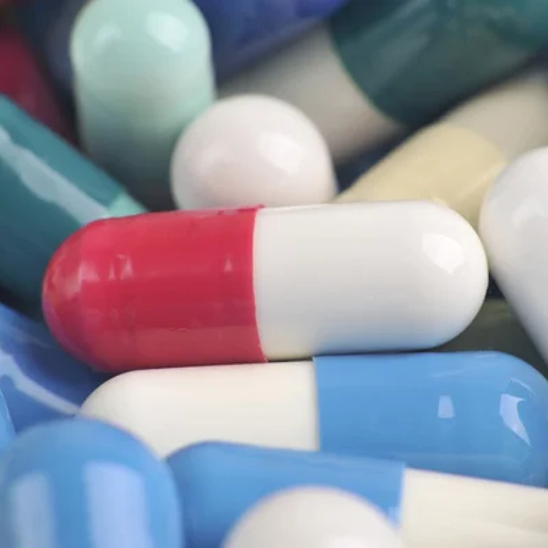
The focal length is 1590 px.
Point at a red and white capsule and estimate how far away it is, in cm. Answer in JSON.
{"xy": [262, 284], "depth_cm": 6.7}
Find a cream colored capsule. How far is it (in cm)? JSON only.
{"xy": [479, 143], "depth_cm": 8.0}
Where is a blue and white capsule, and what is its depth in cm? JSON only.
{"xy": [358, 411], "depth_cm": 6.6}
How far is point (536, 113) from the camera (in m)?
0.083
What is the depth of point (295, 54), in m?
0.087
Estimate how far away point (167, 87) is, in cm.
7.9
